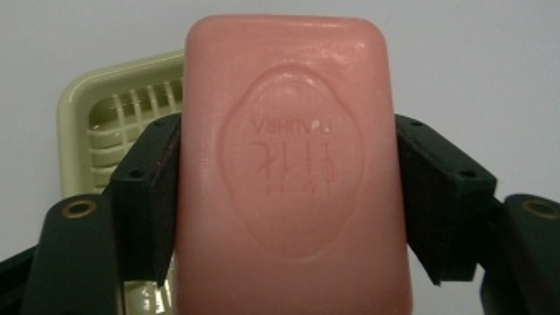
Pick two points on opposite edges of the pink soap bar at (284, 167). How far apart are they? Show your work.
Real span ≈ 4.9 cm
Edges: (181, 167), (398, 167)
Apparent span = 398 − 181 = 217 px
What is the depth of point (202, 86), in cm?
8.4
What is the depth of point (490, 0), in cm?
23.3
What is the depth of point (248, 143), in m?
0.080
